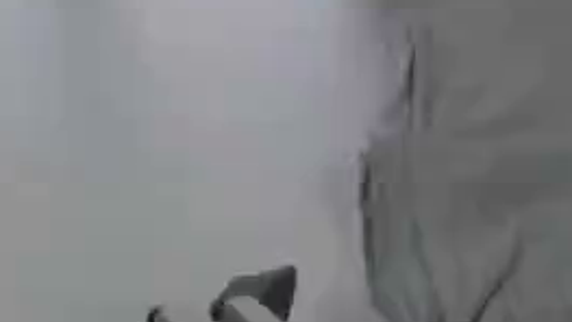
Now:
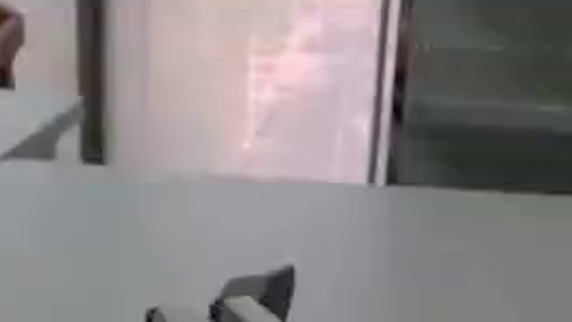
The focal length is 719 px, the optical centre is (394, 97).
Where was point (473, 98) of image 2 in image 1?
out of view
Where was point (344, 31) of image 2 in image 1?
out of view
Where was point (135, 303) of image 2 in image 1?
[105, 44]
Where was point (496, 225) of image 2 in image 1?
out of view
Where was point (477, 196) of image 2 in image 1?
out of view
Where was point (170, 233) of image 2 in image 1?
out of view
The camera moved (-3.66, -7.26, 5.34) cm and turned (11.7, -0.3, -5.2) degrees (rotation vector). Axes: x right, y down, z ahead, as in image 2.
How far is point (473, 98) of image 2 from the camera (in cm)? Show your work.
Same point in image 1: out of view, so can't triangulate
Estimated depth ≈ 117.1 cm
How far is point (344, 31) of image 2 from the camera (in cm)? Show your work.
Same point in image 1: out of view, so can't triangulate
Estimated depth ≈ 169.8 cm
